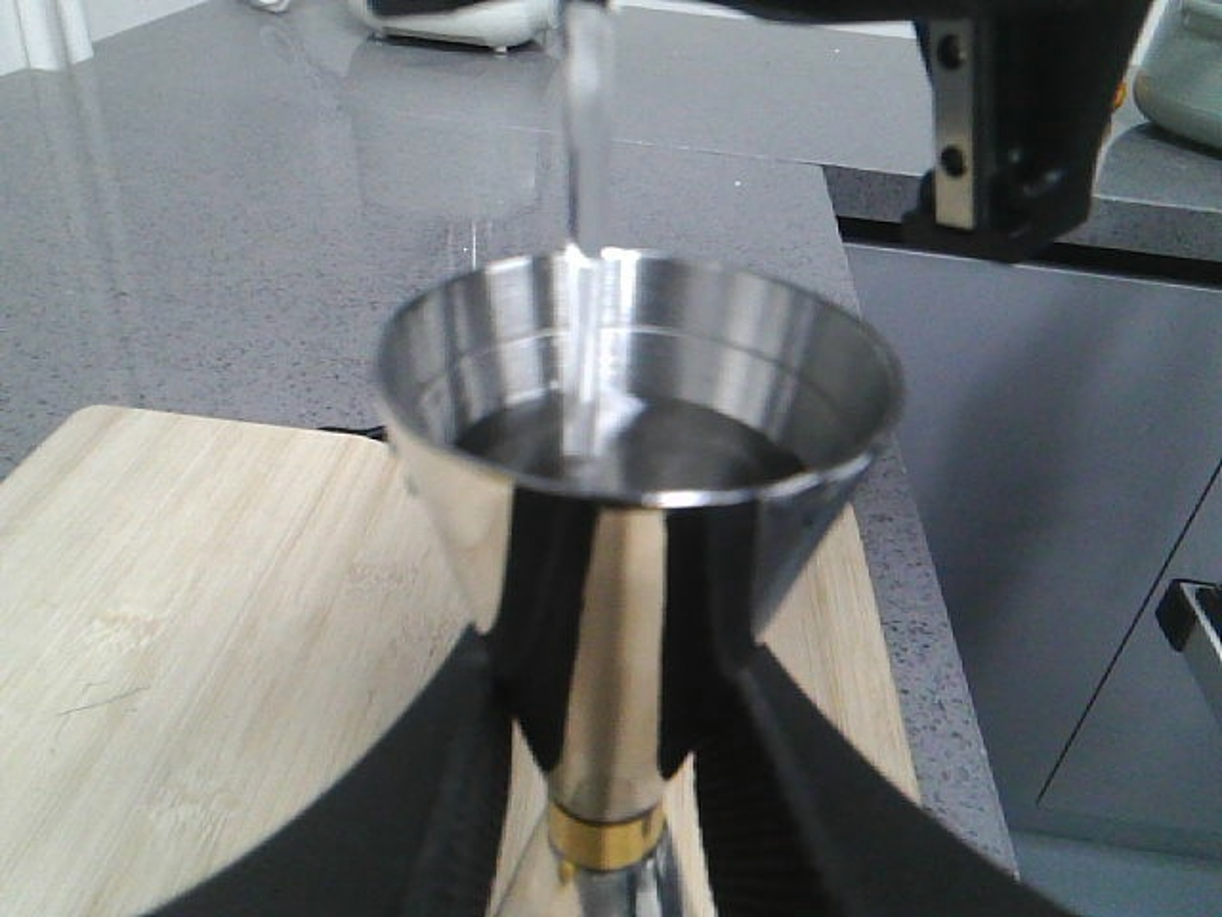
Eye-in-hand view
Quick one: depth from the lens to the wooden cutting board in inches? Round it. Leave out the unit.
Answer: 10
